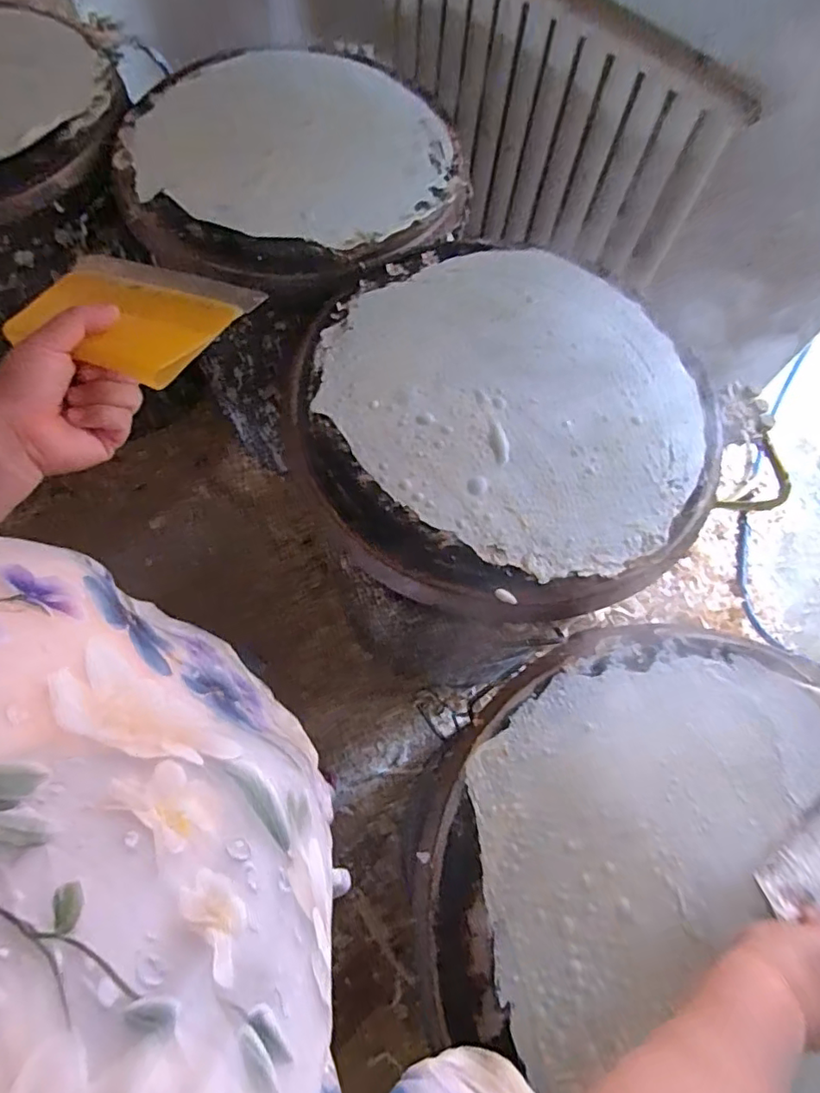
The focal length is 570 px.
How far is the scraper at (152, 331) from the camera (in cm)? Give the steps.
Edge pixels: (4, 336), (267, 296)
Physical size ≈ 18.8 cm
Size in pixels = √((267 − 4)² + (336 − 296)²) = 266 px
Distance = focal length × physical size / size in pixels = 570 × 18.8 / 266 = 40.3 cm
